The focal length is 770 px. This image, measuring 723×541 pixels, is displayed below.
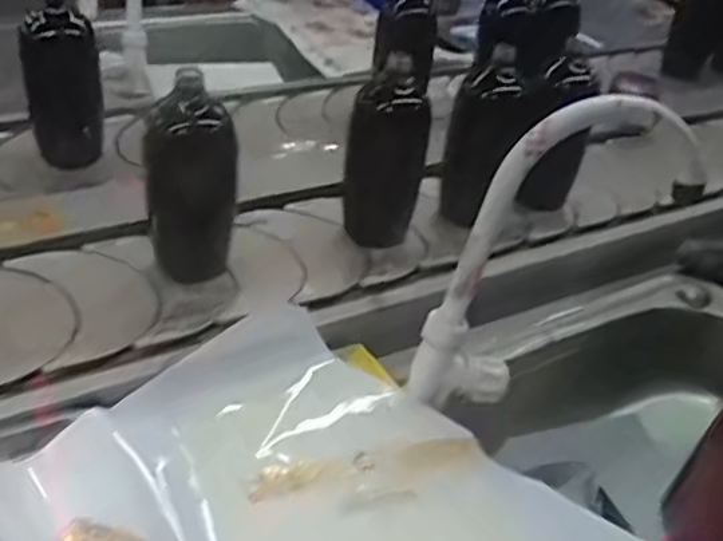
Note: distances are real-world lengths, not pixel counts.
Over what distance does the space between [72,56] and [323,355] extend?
0.45 meters

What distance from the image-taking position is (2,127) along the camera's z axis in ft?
2.95

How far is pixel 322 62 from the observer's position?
1309 millimetres

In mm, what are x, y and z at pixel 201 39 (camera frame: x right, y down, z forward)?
(-290, -418, 1402)

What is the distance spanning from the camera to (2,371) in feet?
2.07

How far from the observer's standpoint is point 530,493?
582 mm

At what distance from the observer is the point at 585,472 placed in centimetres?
76.1

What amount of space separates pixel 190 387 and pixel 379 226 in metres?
0.30

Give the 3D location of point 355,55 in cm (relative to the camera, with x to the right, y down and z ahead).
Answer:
(-1.1, -40.1, 144.3)

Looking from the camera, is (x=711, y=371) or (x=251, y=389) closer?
(x=251, y=389)

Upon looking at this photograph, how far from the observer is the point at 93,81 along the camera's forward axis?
88.3 cm

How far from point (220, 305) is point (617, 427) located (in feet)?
1.39

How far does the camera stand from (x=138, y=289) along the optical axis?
2.449ft

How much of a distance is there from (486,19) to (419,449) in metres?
0.69

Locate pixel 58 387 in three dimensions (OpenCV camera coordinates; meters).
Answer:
(-0.246, 0.095, 0.629)

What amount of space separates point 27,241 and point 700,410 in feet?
2.34

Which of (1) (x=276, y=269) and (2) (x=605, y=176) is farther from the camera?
(2) (x=605, y=176)

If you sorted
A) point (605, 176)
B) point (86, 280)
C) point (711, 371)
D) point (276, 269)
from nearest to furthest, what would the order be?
point (86, 280) → point (276, 269) → point (711, 371) → point (605, 176)

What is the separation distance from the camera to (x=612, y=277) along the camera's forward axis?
94.2cm

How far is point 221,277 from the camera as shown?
75.6 cm

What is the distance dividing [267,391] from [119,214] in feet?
0.94

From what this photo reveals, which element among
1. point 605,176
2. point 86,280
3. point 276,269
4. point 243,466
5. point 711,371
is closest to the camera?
point 243,466
